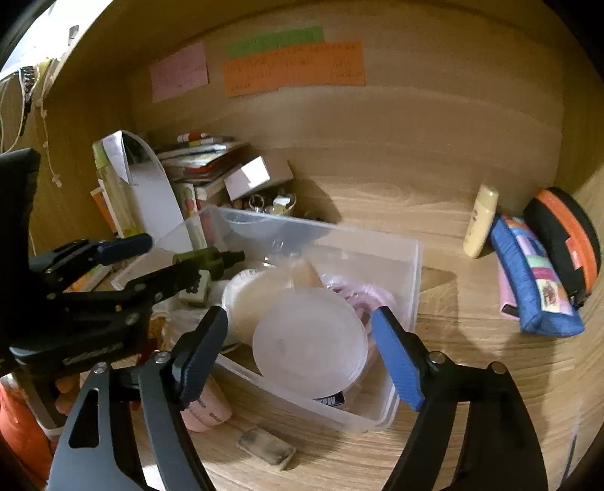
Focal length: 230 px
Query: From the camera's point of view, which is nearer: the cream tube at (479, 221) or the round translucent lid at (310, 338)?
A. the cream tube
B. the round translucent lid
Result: B
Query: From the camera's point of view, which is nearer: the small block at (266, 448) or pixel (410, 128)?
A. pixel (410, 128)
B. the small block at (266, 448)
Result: B
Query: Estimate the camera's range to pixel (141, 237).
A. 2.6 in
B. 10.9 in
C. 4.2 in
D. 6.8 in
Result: D
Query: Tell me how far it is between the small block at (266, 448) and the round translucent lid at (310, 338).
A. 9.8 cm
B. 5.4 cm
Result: A
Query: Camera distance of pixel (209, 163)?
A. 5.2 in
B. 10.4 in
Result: B
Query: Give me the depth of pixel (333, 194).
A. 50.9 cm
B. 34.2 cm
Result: B
